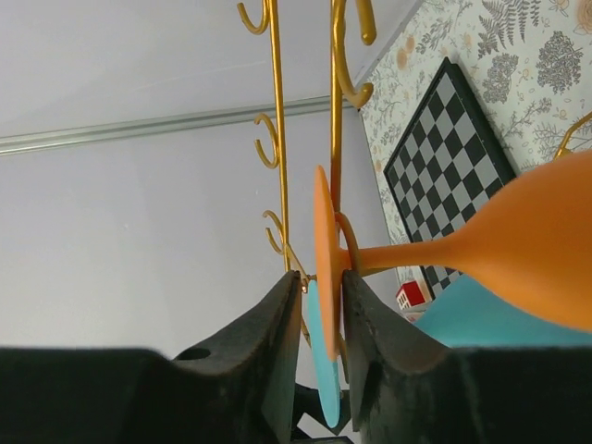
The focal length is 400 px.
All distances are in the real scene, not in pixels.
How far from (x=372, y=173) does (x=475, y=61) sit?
1.693ft

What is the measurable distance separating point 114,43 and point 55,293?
568 millimetres

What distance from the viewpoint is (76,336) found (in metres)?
0.90

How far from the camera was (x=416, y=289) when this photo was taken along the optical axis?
827 millimetres

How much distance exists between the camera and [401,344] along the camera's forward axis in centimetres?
7.7

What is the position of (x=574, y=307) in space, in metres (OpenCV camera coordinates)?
(0.085, 0.026, 0.115)

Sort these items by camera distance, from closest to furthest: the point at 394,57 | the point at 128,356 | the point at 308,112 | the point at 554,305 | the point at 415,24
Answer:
the point at 128,356, the point at 554,305, the point at 415,24, the point at 394,57, the point at 308,112

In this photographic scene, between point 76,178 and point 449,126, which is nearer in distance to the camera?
point 449,126

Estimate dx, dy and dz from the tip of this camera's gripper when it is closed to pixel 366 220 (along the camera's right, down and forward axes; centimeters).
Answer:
(17.5, -2.3, 88.1)

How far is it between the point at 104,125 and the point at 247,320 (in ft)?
3.14

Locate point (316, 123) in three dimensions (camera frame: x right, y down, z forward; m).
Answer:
(0.056, -0.254, 1.036)

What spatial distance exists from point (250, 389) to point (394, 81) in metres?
0.80

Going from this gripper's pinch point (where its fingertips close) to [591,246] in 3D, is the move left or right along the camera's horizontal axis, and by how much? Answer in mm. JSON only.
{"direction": "right", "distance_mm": 77}

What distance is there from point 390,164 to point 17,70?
0.66 meters

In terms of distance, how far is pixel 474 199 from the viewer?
1.822ft

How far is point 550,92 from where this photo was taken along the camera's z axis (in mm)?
423

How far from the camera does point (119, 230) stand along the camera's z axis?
0.93 metres

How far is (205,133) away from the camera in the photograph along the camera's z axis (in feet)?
3.23

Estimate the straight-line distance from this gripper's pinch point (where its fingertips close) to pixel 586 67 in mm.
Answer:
400

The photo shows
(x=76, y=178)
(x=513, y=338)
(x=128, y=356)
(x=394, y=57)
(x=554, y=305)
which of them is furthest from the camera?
(x=76, y=178)

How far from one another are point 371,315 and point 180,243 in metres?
0.90

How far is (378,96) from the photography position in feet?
2.78

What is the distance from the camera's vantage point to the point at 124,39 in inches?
24.35

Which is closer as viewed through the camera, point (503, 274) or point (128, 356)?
point (128, 356)

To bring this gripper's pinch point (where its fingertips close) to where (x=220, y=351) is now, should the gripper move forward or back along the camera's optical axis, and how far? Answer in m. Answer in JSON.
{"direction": "back", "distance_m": 0.074}

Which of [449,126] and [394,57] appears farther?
[394,57]

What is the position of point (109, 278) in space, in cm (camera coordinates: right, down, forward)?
(-41.5, 12.8, 92.0)
